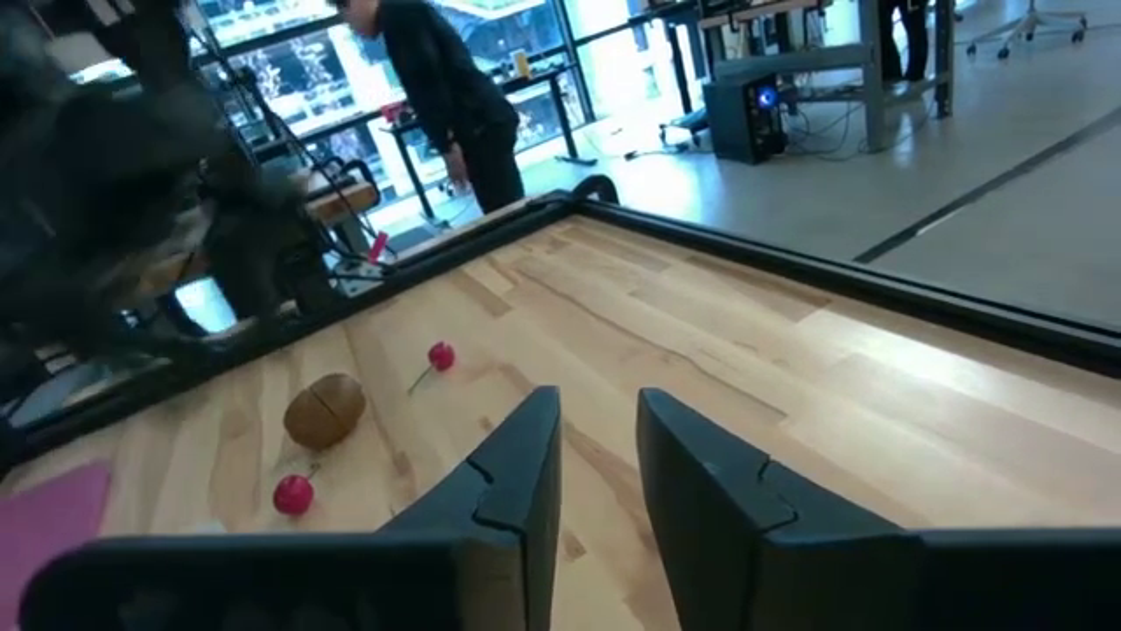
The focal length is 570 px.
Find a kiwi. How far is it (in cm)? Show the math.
Pixel: (324, 409)
Opposite edges: (309, 387), (344, 437)
Size in pixels = √((344 - 309)² + (437 - 387)²) = 61 px
Physical size ≈ 5.1 cm
Depth = focal length · physical size / size in pixels = 570 · 5.1 / 61 = 47.7 cm
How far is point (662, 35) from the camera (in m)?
4.358
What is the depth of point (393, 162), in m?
4.148
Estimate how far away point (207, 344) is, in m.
0.688
